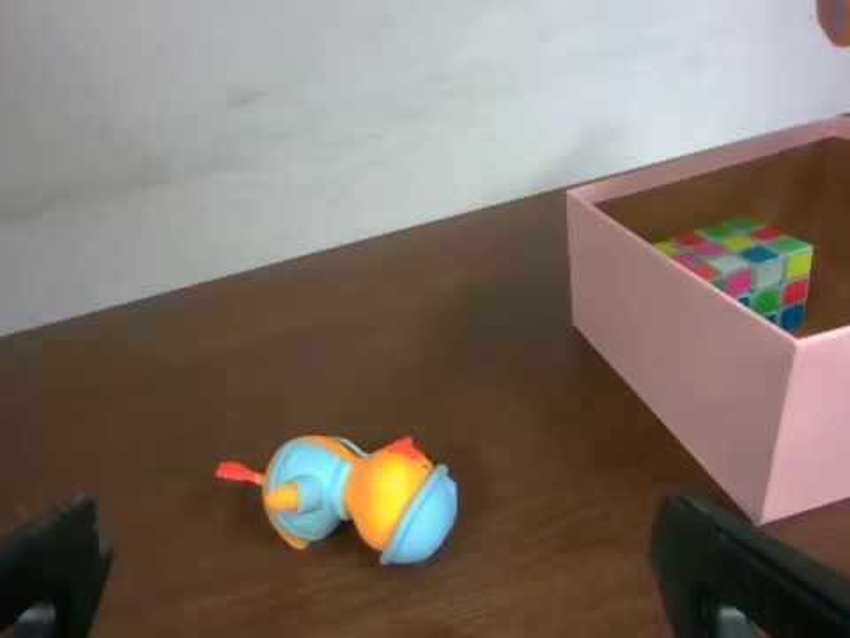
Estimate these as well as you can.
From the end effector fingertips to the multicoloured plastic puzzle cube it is 33.3 centimetres.
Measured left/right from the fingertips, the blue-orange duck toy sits 2.6 centimetres left.
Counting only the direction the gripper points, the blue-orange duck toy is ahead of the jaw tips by 14.3 centimetres.
